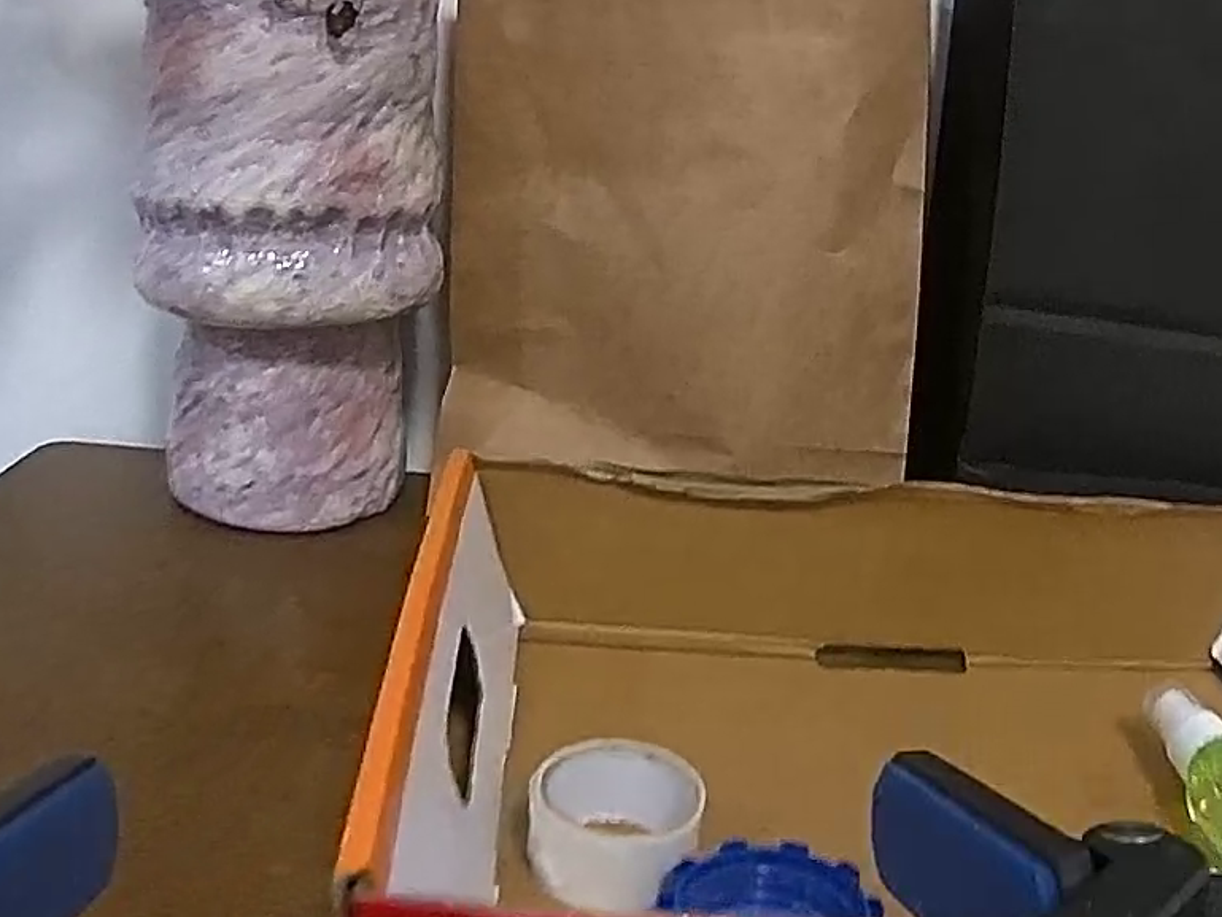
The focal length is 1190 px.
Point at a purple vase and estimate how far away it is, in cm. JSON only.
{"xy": [286, 196], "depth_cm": 45.1}
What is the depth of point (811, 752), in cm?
37.6
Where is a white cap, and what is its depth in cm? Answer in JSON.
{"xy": [1187, 719], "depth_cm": 34.6}
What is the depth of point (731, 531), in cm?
42.0
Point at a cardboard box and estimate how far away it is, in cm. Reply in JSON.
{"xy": [808, 641], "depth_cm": 43.3}
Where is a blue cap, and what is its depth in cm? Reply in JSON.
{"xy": [782, 884], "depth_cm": 27.7}
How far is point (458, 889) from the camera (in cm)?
26.1
